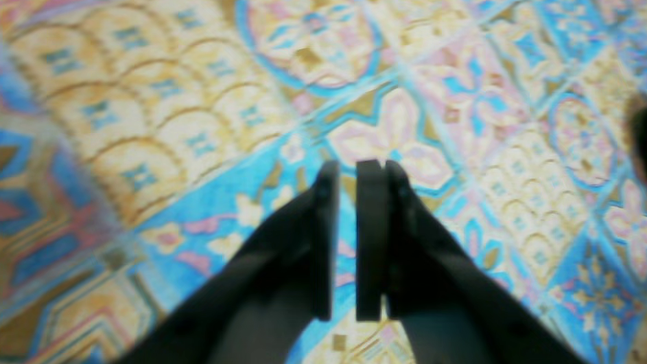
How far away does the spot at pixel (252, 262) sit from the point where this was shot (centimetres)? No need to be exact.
Approx. 8 cm
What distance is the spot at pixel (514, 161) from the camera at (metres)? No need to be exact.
Approx. 0.26 m
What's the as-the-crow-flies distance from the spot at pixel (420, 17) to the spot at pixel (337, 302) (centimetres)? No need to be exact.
Approx. 20 cm
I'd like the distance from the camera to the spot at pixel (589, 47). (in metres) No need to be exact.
Approx. 0.35 m
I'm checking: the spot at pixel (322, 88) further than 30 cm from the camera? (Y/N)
N
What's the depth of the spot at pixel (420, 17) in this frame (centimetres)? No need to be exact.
Approx. 26 cm
